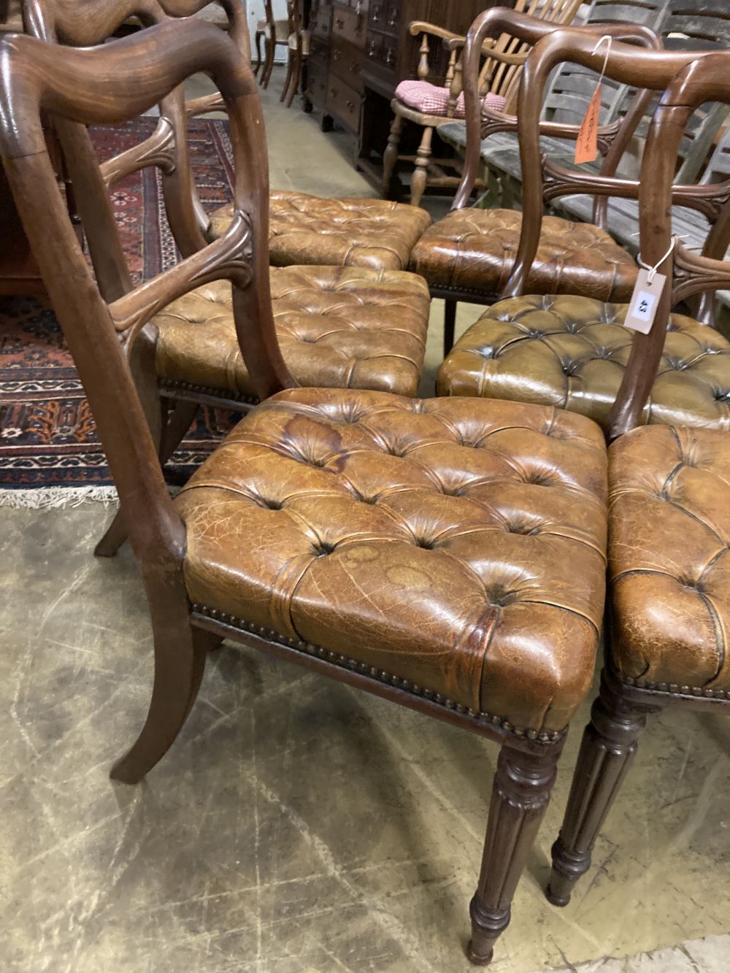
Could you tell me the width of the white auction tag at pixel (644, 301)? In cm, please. 3.7 centimetres.
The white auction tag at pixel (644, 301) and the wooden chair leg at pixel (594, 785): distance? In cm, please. 62.1 centimetres.
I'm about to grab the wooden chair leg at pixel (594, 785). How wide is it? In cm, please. 5.2 centimetres.
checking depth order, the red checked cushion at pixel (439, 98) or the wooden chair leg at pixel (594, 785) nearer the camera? The wooden chair leg.
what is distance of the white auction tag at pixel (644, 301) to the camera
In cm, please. 122.9 centimetres.
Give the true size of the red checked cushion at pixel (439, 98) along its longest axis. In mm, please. 348 millimetres.
